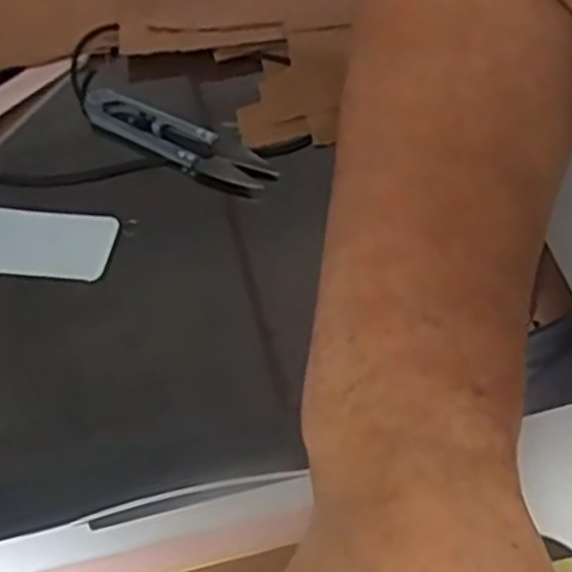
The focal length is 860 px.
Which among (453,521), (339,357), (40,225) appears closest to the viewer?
(453,521)

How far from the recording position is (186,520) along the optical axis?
30.5cm

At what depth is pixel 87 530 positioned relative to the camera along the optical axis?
12.07 inches

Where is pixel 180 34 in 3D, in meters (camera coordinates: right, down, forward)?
(-0.054, -0.129, 0.455)

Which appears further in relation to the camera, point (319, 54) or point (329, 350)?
point (319, 54)

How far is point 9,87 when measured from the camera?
1.476 ft

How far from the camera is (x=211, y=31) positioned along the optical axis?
455mm

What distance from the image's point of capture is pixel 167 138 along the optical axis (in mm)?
416

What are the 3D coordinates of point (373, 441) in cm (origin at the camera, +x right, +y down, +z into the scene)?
(2.5, 4.5, 24.9)

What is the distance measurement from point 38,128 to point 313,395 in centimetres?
24.2

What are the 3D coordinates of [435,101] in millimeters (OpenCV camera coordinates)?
(49, -60, 282)

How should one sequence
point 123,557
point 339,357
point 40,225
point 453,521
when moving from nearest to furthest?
point 453,521, point 339,357, point 123,557, point 40,225

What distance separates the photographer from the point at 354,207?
286 millimetres

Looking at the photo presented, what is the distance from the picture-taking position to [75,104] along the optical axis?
0.449m

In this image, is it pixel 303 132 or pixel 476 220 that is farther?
pixel 303 132

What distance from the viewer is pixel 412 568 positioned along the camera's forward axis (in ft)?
0.744

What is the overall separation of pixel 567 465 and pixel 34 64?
330 mm

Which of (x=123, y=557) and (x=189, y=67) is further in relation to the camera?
(x=189, y=67)

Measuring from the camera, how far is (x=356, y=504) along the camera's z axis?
24.5cm

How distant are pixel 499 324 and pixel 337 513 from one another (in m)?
0.075

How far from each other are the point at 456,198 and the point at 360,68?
62 millimetres

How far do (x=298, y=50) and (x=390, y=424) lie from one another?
25.4 cm
